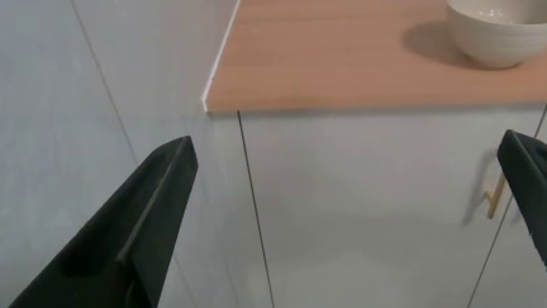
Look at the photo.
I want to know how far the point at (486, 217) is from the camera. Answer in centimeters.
63.2
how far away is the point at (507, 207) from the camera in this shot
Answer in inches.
24.2
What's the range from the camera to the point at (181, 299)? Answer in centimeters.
40.7
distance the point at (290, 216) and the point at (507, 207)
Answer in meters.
0.342
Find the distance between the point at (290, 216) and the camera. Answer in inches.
25.3
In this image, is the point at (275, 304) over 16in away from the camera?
yes
